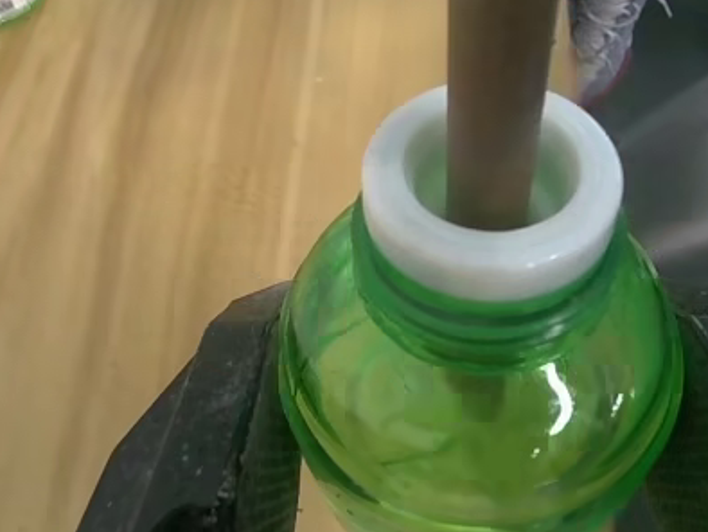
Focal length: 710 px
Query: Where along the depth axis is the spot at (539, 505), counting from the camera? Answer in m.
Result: The depth is 0.067 meters.
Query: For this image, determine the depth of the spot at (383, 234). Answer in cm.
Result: Maybe 6.1 centimeters.
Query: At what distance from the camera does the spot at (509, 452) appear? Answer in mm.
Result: Roughly 65 millimeters from the viewpoint.
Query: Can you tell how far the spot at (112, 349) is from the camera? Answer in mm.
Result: That's 203 millimeters.
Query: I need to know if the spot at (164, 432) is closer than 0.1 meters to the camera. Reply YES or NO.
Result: YES
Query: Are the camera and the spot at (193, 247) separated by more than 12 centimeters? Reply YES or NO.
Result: YES
